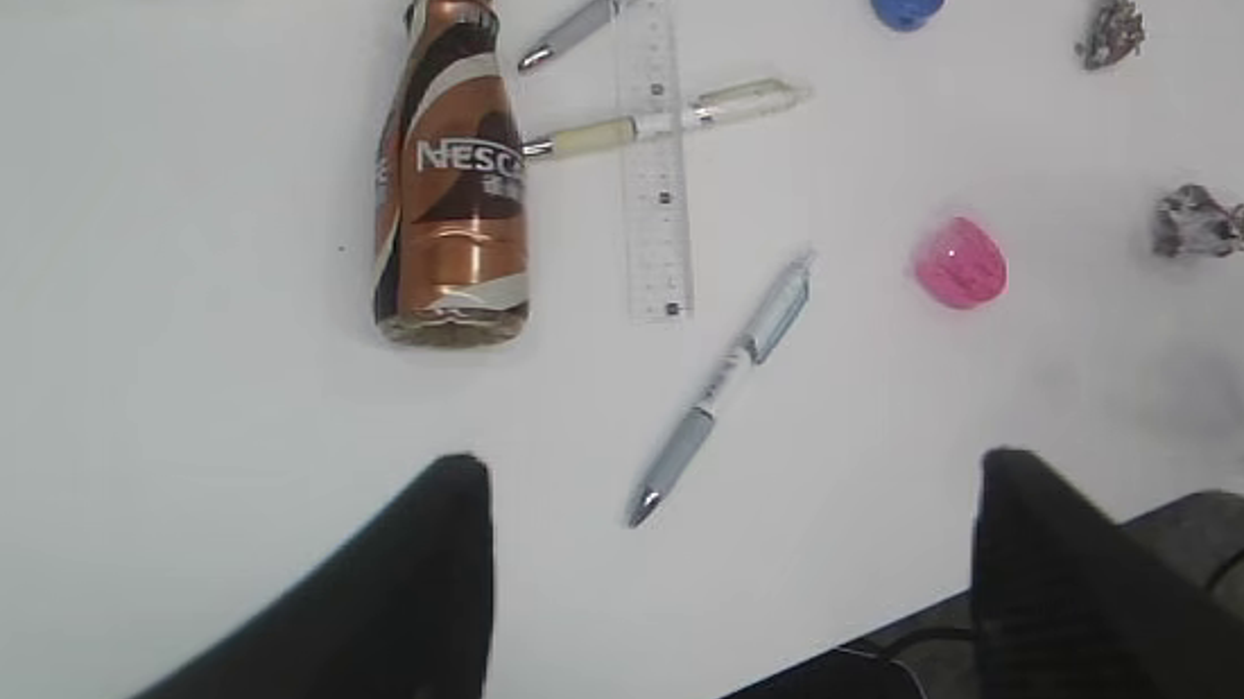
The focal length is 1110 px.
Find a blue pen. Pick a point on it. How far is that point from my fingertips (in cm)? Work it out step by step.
Where the fingertips would meet: pixel (738, 533), depth ≈ 12.0 cm
Blue pen: pixel (788, 297), depth ≈ 49.4 cm
Ahead = object depth − fingertip depth = 49.4 − 12.0 = 37.4 cm
Right of the fingertips ≈ 2.9 cm
Down from the fingertips ≈ -0.6 cm
Total distance = √(ahead² + right² + down²) = √(37.4² + 2.9² + (-0.6)²) = 37.5 cm
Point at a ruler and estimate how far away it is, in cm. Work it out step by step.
Location: (657, 206)
Edge pixels: (622, 148), (681, 145)
Size in pixels = √((681 − 622)² + (148 − 145)²) = 59 px
Actual size ≈ 2.7 cm
Depth = focal length × actual size / size in pixels = 1110 × 2.7 / 59 = 50.8 cm
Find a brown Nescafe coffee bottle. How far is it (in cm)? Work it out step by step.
Location: (451, 288)
Edge pixels: (381, 143), (519, 143)
Size in pixels = 519 − 381 = 138 px
Actual size ≈ 5.1 cm
Depth = focal length × actual size / size in pixels = 1110 × 5.1 / 138 = 41.0 cm
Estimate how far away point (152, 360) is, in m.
0.415
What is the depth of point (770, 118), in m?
0.526
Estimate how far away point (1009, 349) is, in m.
0.531
